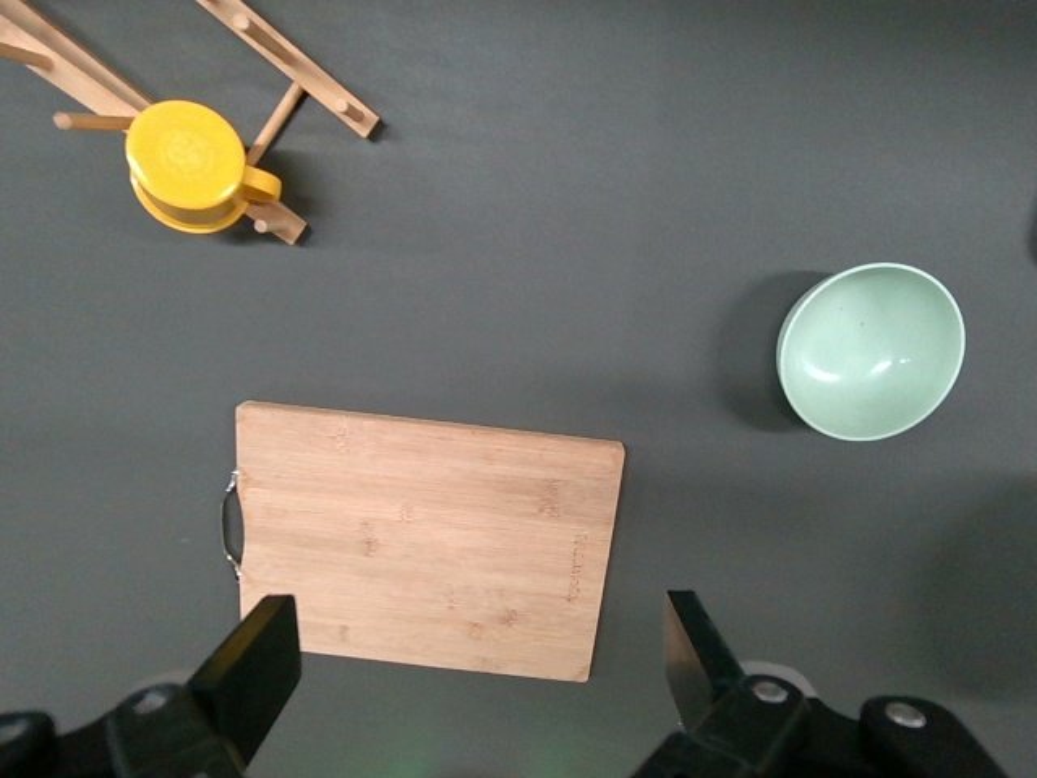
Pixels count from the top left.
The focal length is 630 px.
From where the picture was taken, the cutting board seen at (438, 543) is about 55 cm away.
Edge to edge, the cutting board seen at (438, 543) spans 32 cm.
